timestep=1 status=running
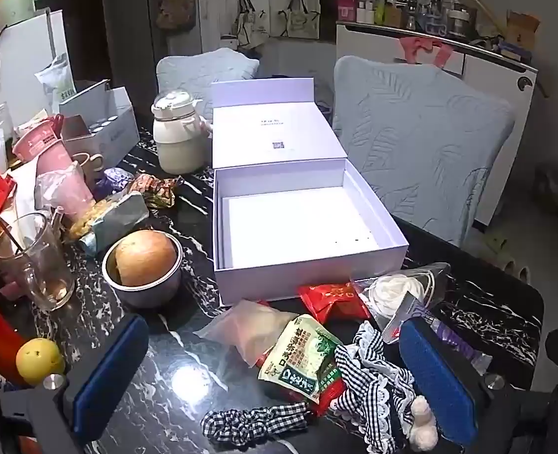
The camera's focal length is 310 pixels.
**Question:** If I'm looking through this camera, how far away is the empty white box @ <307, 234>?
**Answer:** 42.8 cm

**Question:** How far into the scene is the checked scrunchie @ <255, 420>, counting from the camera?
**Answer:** 21.6 cm

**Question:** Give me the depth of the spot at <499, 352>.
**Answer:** 26.6 cm

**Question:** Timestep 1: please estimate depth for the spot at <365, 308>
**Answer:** 30.9 cm

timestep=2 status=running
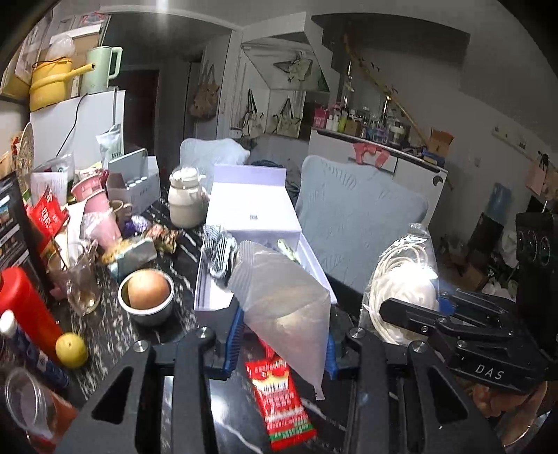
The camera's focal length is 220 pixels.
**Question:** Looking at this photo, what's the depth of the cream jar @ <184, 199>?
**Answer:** 49.9 cm

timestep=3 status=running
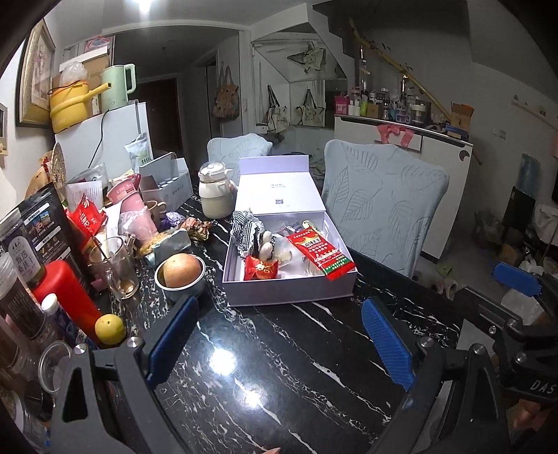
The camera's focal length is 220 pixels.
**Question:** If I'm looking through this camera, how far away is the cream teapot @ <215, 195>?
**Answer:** 56.8 cm

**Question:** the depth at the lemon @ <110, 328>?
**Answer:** 24.2 cm

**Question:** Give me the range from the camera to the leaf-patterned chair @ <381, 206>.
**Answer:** 63.1 cm

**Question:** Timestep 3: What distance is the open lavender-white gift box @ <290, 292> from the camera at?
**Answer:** 34.3 cm

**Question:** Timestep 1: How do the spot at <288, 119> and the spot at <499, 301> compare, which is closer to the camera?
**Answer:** the spot at <499, 301>

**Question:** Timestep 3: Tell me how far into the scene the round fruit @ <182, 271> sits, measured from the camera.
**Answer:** 32.8 cm

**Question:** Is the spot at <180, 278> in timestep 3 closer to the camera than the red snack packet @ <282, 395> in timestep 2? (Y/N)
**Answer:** N

